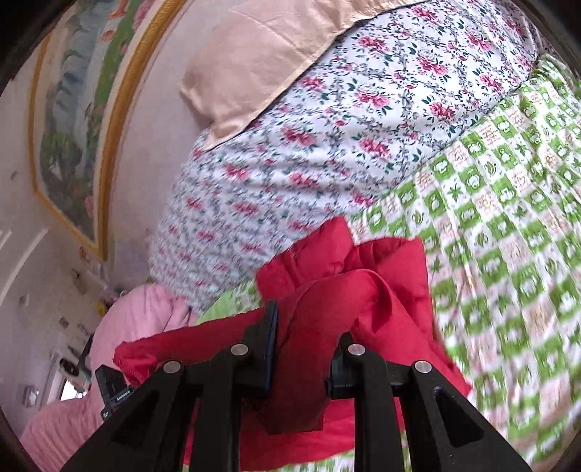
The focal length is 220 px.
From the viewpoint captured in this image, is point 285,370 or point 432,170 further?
point 432,170

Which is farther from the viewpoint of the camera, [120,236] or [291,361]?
[120,236]

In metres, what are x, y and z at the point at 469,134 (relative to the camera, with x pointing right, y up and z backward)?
(0.300, 0.193, -0.257)

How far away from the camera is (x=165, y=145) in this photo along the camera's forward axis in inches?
24.38

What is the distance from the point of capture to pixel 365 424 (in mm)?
45

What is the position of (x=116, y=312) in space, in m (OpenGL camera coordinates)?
(-0.780, -0.287, -0.726)

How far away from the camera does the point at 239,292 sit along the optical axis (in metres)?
0.667

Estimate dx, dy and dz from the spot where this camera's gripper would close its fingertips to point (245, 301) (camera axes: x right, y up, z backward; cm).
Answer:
(-14.4, -12.1, -50.7)

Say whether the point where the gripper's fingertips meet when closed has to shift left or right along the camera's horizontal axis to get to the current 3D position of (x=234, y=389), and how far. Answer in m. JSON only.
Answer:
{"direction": "left", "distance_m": 0.021}

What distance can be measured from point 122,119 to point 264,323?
87.0 centimetres

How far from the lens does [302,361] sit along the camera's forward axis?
8.1 centimetres

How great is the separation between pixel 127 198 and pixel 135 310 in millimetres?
499

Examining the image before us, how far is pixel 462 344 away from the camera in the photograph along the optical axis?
0.188 metres

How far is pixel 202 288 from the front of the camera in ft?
2.366

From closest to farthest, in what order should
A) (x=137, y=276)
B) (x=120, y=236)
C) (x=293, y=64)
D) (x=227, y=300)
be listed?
1. (x=293, y=64)
2. (x=227, y=300)
3. (x=120, y=236)
4. (x=137, y=276)

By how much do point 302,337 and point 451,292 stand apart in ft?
0.835

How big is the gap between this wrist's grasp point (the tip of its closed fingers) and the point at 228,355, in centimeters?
6.0

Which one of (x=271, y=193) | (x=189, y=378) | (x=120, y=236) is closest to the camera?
(x=189, y=378)

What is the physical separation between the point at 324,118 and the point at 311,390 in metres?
0.381

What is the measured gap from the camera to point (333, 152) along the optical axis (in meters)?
0.363

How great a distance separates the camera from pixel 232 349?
79 mm

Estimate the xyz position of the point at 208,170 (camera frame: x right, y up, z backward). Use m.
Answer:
(-0.183, 0.165, -0.436)

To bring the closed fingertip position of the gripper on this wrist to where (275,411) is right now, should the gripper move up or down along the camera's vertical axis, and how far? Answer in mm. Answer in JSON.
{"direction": "down", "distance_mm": 29}

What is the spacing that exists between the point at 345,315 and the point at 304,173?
0.349 meters

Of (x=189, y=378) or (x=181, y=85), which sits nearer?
(x=189, y=378)

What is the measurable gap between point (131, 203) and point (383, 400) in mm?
1109

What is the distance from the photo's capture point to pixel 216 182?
1.447 feet
